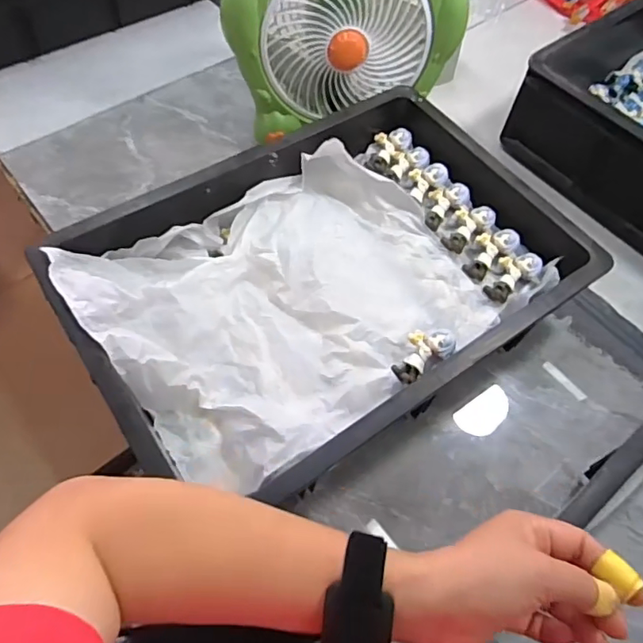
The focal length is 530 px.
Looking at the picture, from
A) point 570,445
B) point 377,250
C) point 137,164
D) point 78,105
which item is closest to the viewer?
point 570,445

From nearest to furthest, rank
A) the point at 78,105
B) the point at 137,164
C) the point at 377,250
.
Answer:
1. the point at 377,250
2. the point at 137,164
3. the point at 78,105

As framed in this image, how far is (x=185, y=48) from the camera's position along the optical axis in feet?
2.543

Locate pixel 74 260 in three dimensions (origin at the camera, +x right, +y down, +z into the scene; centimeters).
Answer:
(-21.8, -5.4, 46.8)

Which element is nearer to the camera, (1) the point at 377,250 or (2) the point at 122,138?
(1) the point at 377,250

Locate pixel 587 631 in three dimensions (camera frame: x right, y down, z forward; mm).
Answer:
(147, 171, 293)

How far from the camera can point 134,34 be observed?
771mm

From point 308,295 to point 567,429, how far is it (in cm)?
27.9

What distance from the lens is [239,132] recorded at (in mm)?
675

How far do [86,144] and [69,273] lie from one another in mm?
282

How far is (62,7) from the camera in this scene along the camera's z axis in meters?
0.694

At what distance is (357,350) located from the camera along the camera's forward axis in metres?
0.488

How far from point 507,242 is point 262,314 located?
0.267 meters

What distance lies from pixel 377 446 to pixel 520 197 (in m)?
0.297

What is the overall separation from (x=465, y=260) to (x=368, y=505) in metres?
0.274

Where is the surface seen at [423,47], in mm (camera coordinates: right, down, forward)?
(112, -299, 578)

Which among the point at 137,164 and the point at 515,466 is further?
the point at 137,164

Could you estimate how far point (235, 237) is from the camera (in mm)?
540

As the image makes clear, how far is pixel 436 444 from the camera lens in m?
0.493

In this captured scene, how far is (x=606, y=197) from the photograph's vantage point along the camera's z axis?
631mm

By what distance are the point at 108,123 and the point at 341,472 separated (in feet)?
1.709

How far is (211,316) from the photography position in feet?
1.586

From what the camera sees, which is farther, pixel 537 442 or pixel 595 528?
pixel 537 442
